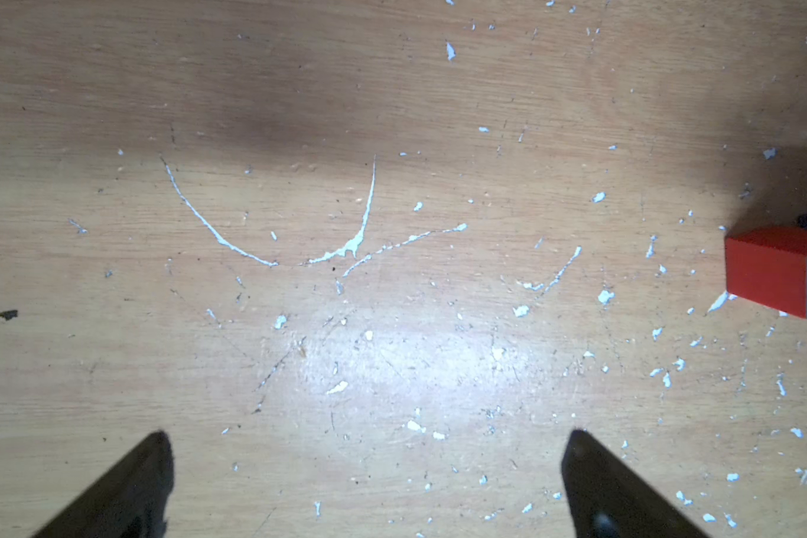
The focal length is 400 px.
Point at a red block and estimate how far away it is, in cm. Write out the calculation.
Position in the image: (765, 256)
Edges: (778, 309), (792, 226)
Apparent size = √((792 - 778)² + (309 - 226)²) = 84 px
Physical size ≈ 4.8 cm
Distance from the camera = focal length · physical size / apparent size = 400 · 4.8 / 84 = 22.9 cm
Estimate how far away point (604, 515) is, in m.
0.077
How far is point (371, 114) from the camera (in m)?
0.192
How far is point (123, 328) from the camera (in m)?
0.194
